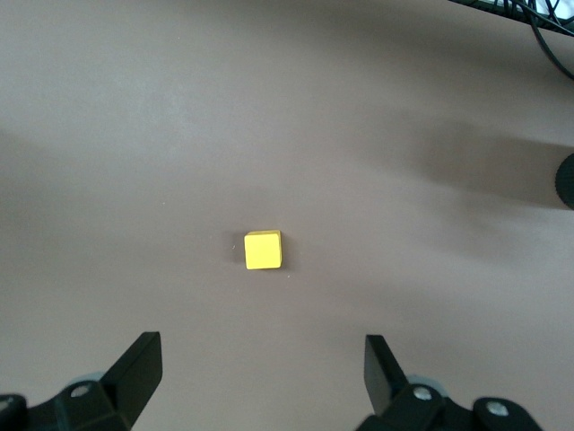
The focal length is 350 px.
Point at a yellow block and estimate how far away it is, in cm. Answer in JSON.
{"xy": [262, 242], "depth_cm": 50.6}
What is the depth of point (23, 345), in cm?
57.4
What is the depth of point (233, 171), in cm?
54.1
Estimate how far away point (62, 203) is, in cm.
55.2
